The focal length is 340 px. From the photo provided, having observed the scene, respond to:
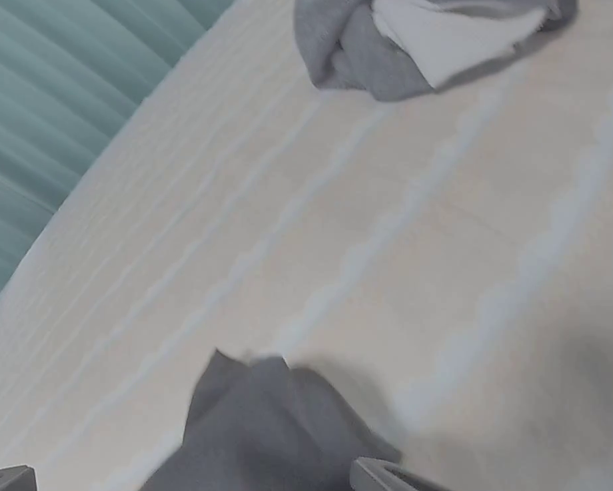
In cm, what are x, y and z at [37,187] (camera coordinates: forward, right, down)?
(114.3, -108.2, -28.7)

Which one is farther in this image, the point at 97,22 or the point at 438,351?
the point at 97,22

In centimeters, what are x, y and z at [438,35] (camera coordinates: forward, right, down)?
(22.2, 9.5, -13.8)

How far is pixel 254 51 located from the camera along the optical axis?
0.526 metres

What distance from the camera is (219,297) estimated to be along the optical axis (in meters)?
0.248

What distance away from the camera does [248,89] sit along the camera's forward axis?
0.447 meters

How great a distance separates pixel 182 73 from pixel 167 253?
667 mm

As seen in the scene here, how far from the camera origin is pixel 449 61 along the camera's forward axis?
0.730 ft

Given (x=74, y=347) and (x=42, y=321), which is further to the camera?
(x=42, y=321)

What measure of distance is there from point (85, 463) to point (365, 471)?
26.6 centimetres

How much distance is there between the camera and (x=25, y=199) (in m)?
1.134

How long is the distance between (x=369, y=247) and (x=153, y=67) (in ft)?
4.388

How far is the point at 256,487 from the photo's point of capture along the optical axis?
122 mm

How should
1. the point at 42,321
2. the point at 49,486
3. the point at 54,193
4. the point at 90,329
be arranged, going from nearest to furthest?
the point at 49,486 < the point at 90,329 < the point at 42,321 < the point at 54,193

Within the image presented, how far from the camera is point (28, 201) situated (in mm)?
1147

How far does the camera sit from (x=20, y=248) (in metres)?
1.213

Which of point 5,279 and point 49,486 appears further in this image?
point 5,279

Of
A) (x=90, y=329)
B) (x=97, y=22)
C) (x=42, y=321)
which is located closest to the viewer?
(x=90, y=329)

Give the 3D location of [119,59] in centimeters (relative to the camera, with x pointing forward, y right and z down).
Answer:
(110.6, -64.2, -73.1)

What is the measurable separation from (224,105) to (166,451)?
43.7 centimetres

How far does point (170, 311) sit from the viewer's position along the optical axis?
0.271 m

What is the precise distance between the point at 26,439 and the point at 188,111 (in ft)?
1.872

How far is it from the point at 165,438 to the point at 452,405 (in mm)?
175
